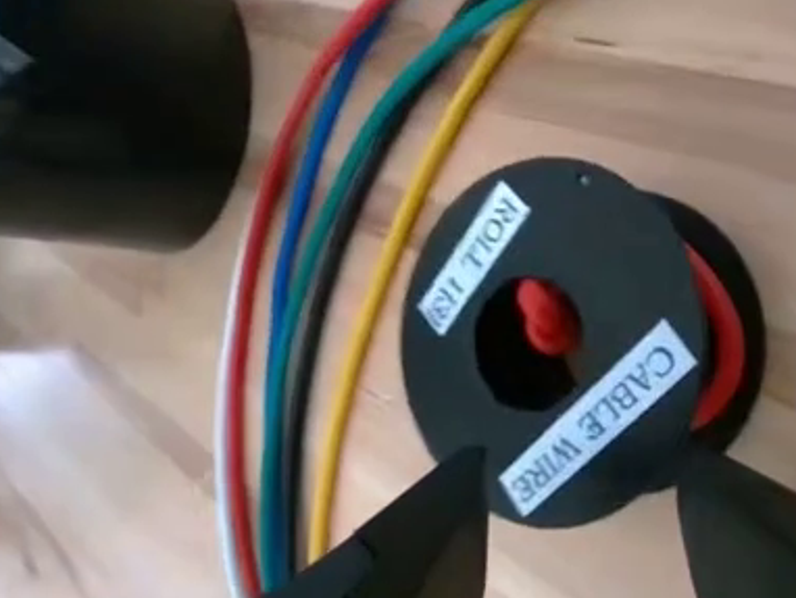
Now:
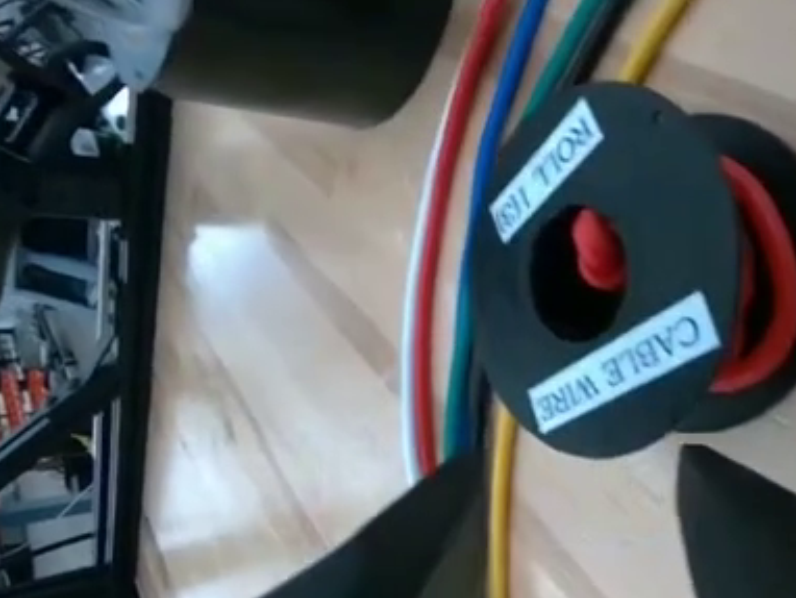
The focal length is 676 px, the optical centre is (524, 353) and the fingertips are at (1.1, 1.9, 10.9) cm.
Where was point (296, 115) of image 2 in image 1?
[101, 243]
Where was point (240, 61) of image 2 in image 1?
[40, 200]
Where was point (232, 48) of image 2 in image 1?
[32, 186]
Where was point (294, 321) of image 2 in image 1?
[105, 441]
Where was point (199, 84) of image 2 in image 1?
out of view
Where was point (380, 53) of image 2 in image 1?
[183, 185]
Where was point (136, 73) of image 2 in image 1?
out of view
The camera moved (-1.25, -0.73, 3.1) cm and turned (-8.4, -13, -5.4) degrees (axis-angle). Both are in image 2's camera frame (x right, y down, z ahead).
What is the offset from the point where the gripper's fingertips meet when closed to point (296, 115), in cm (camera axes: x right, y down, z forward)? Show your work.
Match in image 1: (101, 243)
Lens distortion: small
Corrected for the turn = (101, 243) rotated by (8.4, 13, 5.4) degrees = (295, 125)
Disparity in y = 125 - 115 = 10 px
Pixels from centre = 125 - 353 = -228 px
Depth = (focal length * move down - pixels from centre * move ahead) / disparity = (676 * (-0.73) - (-228) * 3.1) / 10 = (-493.48 - (-706.8)) / 10 = 213.32 / 10 = 21.3 cm
Right of the camera = (x - centre x) * depth / focal length = (296 - 524) * 21.3 / 676 = -7.2 cm
Down from the camera = (y - centre y) * depth / focal length = (115 - 353) * 21.3 / 676 = -7.5 cm
From the fingertips = (right, down, depth) - fingertips = (-7.2, -7.5, 21.3) - (1.1, 1.9, 10.9) = (-8.3, -9.4, 10.4) cm
Between the fingers? no
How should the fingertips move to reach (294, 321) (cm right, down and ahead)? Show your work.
Match in image 1: (105, 441)
Lens distortion: small, but the point shifts too little to triangulate reliably
Estimated depth: about 29.9 cm
Right of the camera = (x - centre x) * depth / focal length = (294 - 524) * 29.9 / 676 = -10.2 cm
Down from the camera = (y - centre y) * depth / focal length = (321 - 353) * 29.9 / 676 = -1.4 cm
From the fingertips = (right, down, depth) - fingertips = (-10.2, -1.4, 29.9) - (1.1, 1.9, 10.9) = (-11.3, -3.3, 19.0) cm
Between the fingers? no
